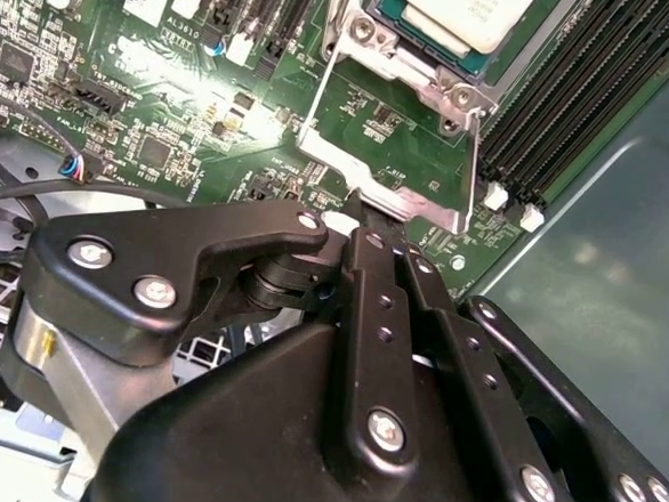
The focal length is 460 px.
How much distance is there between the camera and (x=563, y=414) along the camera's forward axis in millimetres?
97

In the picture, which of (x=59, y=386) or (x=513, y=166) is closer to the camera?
(x=59, y=386)

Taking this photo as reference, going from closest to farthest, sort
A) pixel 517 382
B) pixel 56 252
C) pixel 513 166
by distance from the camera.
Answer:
1. pixel 56 252
2. pixel 517 382
3. pixel 513 166

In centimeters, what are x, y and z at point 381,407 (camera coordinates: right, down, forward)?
(0.7, 2.3, 6.7)

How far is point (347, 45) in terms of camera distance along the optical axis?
0.542ft

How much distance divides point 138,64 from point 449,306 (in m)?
0.15

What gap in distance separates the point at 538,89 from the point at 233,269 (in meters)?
0.14

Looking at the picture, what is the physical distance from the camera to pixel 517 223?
210mm

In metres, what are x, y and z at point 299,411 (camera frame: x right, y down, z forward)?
(-0.005, 0.024, 0.068)

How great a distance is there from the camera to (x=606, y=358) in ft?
0.64

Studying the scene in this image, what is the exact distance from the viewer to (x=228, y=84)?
17.6 centimetres

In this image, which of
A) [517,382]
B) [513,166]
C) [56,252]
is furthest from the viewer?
[513,166]

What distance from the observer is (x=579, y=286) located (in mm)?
174

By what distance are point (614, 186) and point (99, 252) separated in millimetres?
187

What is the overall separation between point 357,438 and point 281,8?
0.493ft

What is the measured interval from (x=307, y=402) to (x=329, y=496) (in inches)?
0.59

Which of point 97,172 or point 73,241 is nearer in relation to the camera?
point 73,241

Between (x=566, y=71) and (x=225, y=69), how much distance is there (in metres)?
0.13

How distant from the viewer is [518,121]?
18.2cm

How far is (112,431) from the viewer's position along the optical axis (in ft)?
0.21

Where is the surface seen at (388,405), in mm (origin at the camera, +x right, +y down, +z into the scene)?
(8, 23, 68)

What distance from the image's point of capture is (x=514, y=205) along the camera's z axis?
18.5 cm

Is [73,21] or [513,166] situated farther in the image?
[513,166]
